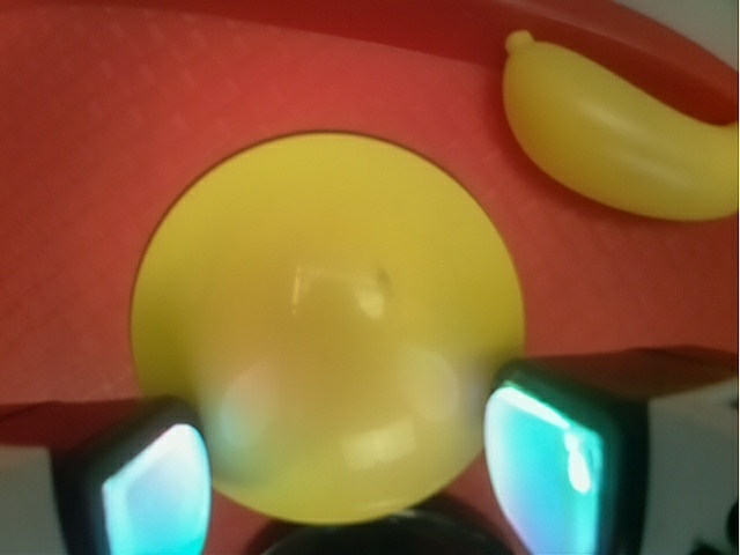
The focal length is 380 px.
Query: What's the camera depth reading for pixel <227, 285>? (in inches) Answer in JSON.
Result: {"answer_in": 2.5}
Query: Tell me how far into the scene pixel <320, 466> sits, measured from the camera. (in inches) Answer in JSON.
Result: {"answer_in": 2.5}
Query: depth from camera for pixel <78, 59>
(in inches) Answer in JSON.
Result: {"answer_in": 3.7}
